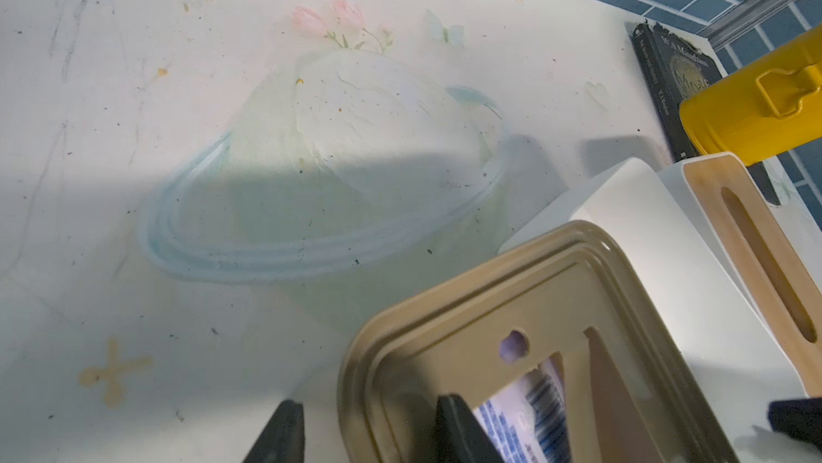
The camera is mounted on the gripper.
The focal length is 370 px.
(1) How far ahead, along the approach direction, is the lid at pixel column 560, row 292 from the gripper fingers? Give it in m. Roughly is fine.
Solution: 0.03
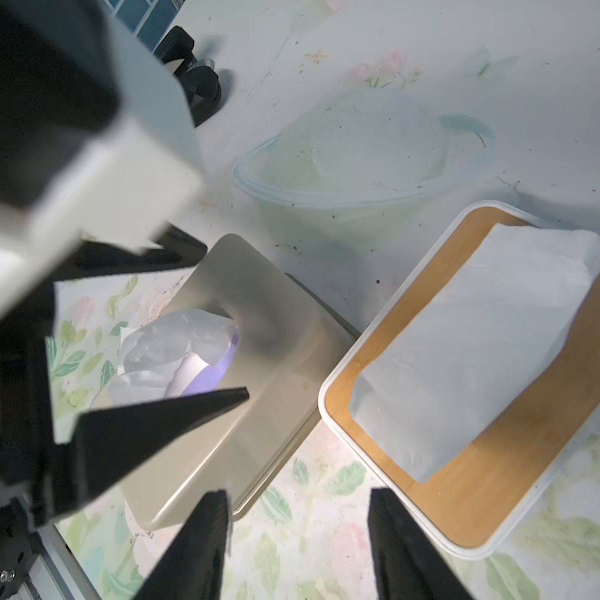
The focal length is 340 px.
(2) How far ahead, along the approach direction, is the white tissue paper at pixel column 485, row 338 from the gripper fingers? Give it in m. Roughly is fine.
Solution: 0.08
